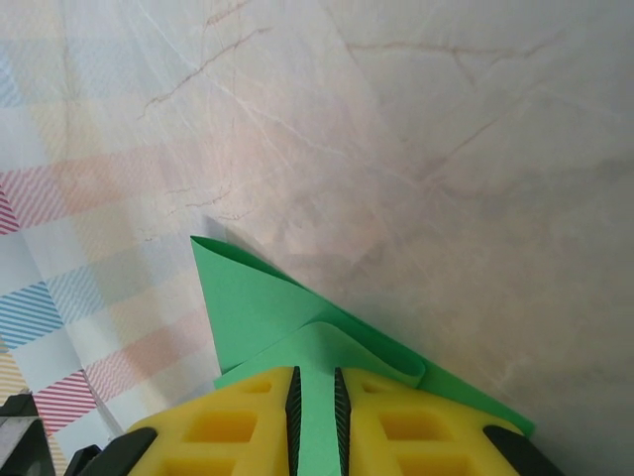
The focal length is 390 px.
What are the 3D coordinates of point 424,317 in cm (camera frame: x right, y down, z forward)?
(2.0, 1.4, 6.8)

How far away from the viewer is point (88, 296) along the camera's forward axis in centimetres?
32.6

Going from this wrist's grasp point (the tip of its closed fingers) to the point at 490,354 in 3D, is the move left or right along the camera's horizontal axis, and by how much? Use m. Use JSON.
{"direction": "right", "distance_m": 0.027}

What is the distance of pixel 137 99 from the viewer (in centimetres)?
12.0

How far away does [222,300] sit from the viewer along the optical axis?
0.120m

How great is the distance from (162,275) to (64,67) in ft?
0.307

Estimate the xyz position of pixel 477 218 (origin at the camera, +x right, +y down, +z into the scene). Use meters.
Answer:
(0.023, -0.003, 0.054)

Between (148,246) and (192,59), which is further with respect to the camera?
(148,246)

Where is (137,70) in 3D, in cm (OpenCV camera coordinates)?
(-5.1, -4.9, 11.2)

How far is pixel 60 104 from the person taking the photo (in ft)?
0.595

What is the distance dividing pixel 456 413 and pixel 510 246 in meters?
0.032

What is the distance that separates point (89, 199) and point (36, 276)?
0.508 meters

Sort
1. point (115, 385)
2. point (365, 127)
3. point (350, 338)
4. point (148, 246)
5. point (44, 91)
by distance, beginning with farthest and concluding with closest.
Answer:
1. point (115, 385)
2. point (44, 91)
3. point (148, 246)
4. point (350, 338)
5. point (365, 127)

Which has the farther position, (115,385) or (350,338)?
(115,385)

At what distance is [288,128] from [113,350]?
327 millimetres

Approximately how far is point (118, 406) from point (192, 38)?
0.487m

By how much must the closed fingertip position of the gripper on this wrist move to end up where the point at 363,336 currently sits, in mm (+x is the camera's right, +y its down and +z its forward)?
(9, -15, -11)

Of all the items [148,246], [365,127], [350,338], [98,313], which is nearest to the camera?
[365,127]

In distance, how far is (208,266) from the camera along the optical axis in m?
0.115

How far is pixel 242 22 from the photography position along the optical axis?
0.074 meters

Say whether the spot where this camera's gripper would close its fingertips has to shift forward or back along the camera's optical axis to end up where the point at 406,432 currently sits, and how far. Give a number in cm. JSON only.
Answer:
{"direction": "back", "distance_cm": 2.2}

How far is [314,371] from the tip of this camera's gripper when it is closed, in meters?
0.007

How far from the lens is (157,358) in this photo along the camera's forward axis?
0.742 feet

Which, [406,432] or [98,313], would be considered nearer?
[406,432]

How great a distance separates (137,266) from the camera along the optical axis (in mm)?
186

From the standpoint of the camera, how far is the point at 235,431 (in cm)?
7.1
